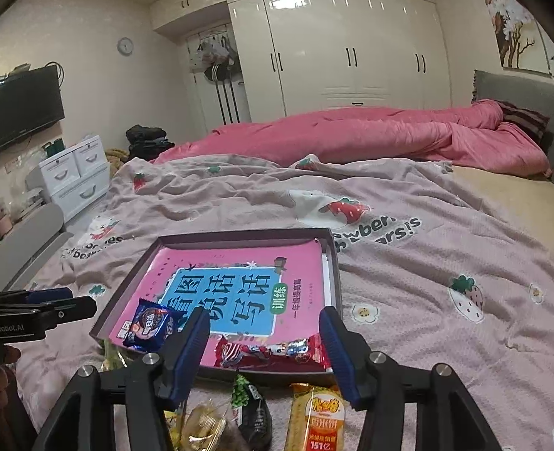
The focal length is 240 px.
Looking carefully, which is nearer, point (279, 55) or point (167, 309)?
point (167, 309)

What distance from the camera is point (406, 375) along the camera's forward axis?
0.207ft

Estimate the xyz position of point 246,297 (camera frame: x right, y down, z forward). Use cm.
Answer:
(-3.8, 9.1, 29.1)

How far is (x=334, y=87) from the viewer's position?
2211 mm

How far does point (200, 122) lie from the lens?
3.192 meters

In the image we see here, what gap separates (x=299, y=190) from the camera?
46.9 centimetres

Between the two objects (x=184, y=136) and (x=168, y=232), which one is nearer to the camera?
(x=168, y=232)

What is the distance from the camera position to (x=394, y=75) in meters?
1.981

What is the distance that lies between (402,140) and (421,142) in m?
0.092

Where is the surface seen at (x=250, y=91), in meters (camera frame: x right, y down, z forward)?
(-0.276, -1.524, 2.359)

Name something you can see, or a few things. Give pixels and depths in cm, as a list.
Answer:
- dark green pack (252, 409): 14.0 cm
- orange rice-cracker pack (317, 430): 12.6 cm
- pink duvet (365, 135): 70.0 cm

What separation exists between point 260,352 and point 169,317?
0.413 ft

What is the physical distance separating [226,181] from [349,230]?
1.154 feet

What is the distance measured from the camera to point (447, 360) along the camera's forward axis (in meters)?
0.158

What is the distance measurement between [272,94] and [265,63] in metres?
0.387

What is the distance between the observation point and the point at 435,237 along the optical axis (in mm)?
301

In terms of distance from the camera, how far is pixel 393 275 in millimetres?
274

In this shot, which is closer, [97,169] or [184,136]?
[97,169]
